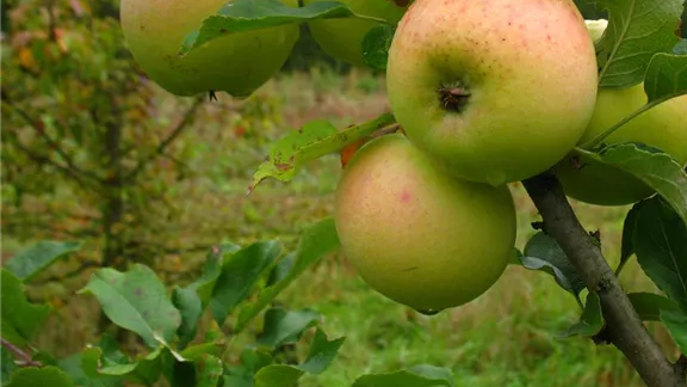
Query: Please compute the straight-line distance between the apple at <494, 73> and the thick branch at <610, 299>. Use centimetres. Number only.
Result: 8.7
